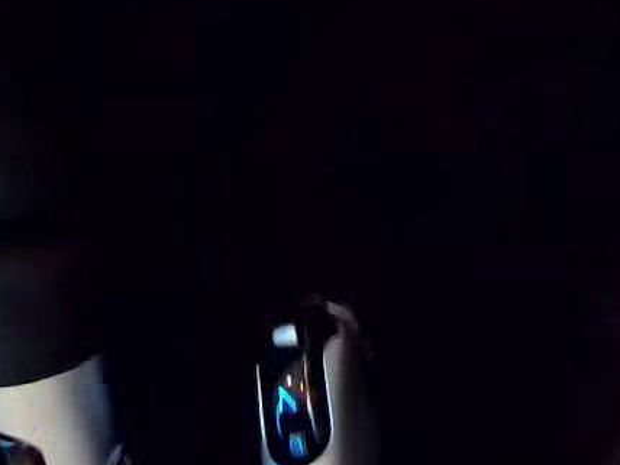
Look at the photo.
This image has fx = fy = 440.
Query: is the camera less than 3.8 inches away from the surface at column 357, row 377
Answer yes or no.
Result: Yes
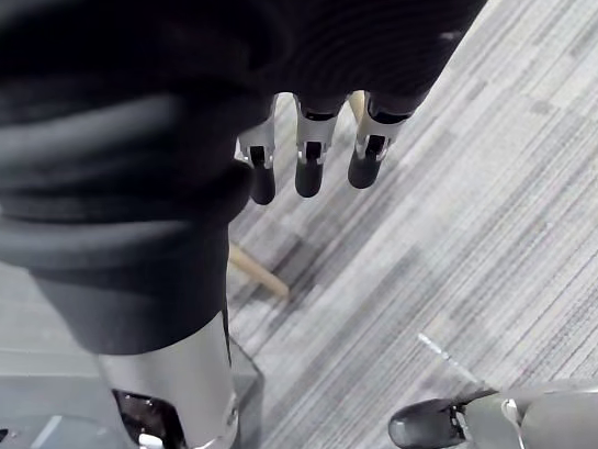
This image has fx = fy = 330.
Query: is the camera less than 20 inches away from the surface at column 462, row 78
Answer yes or no.
Result: No
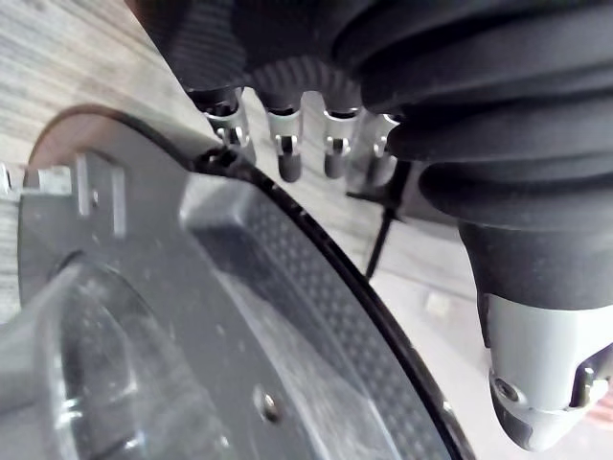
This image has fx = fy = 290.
Query: is the camera less than 1 inch away from the surface at column 526, row 290
Answer yes or no.
Result: No
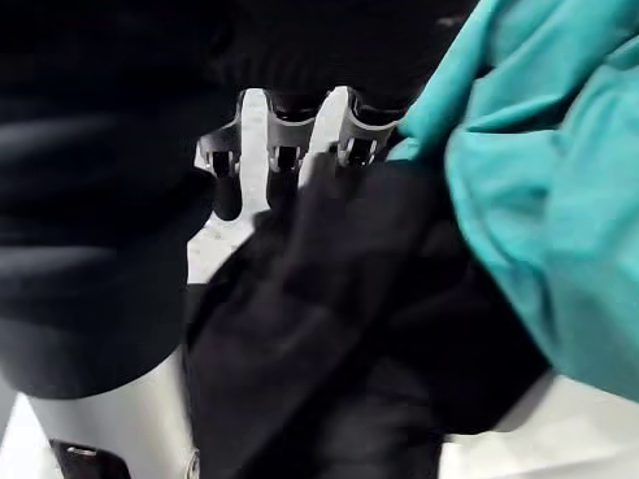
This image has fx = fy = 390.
Query: is the camera less than 3.3 inches away from the surface at column 422, row 458
Answer yes or no.
Result: No
